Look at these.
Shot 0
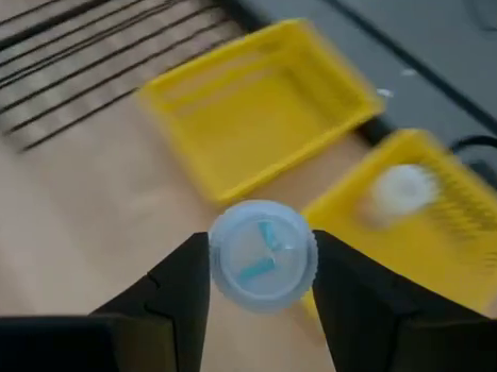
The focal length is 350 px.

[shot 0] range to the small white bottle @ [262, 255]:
89mm
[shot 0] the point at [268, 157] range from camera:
301mm
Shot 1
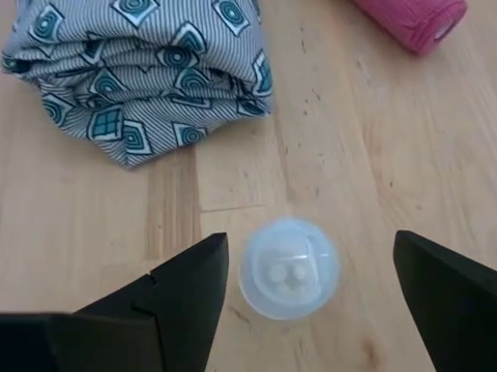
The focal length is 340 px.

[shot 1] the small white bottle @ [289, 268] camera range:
104mm
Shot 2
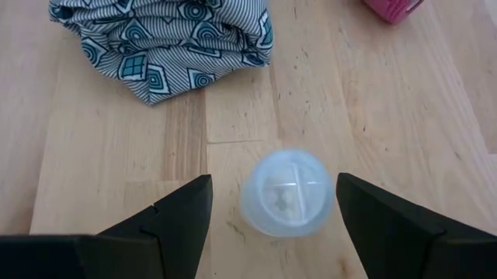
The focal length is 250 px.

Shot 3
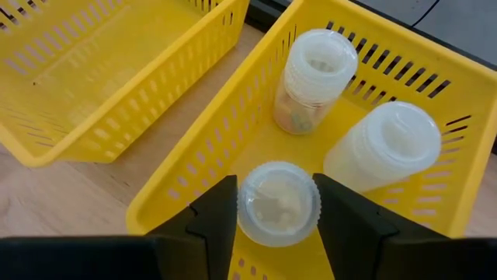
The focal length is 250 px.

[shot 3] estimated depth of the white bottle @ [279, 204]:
82mm
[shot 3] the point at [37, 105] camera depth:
153mm
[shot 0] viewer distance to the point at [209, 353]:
236mm
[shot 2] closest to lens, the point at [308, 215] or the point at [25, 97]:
The point at [308, 215]
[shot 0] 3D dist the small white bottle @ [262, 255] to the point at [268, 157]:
217mm
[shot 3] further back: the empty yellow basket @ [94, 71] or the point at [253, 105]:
The empty yellow basket @ [94, 71]
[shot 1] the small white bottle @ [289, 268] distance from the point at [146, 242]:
87mm
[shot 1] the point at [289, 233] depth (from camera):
107mm
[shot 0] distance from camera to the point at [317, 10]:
1602mm
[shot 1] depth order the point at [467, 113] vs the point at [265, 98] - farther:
The point at [467, 113]
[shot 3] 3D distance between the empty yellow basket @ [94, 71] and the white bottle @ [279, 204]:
166mm
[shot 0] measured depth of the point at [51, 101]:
300mm
